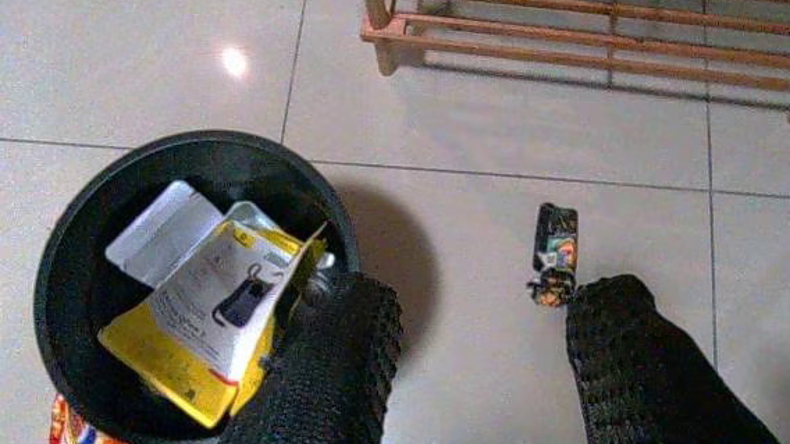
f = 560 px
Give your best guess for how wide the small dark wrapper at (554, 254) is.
My estimate is 0.052 m.
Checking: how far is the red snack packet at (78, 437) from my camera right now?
It's about 0.632 m away.
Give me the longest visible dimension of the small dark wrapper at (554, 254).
close to 0.118 m
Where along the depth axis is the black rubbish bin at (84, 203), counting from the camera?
The camera is 0.456 m from the black rubbish bin at (84, 203).
